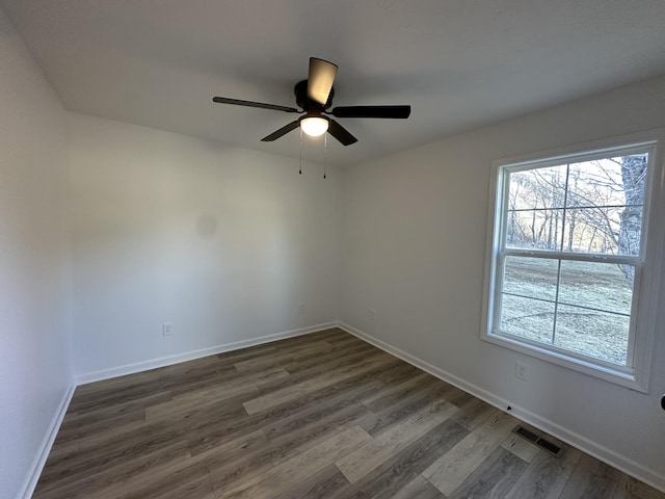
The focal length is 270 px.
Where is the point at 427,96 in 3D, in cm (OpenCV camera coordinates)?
(67, -108, 186)

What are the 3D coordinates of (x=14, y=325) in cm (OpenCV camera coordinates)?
(-159, 38, 133)

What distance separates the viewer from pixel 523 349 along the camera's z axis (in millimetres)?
2102

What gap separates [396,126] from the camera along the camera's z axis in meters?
2.37

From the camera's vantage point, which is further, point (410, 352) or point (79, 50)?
point (410, 352)

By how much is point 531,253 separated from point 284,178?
2.76 metres

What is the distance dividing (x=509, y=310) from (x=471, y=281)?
1.23ft

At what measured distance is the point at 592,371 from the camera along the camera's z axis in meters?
1.77

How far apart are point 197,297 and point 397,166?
8.93 ft

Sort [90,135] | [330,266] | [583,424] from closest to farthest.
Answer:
[583,424]
[90,135]
[330,266]

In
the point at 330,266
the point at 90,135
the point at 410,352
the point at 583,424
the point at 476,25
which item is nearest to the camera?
the point at 476,25

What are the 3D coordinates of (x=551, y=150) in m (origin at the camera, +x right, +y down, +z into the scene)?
(1.60, -0.73, 1.94)

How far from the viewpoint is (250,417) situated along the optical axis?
6.72 feet

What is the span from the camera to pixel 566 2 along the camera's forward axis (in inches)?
43.6

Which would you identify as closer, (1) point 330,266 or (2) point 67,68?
(2) point 67,68

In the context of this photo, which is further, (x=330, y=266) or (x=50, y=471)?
(x=330, y=266)

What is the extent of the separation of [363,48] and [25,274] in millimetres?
2218

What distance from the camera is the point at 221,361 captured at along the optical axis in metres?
2.90

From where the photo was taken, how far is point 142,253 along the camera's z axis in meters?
2.62

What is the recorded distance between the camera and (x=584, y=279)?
1.87m

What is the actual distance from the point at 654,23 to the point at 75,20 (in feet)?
8.73

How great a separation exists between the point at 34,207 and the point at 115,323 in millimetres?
1360

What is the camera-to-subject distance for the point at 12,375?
1.30 m
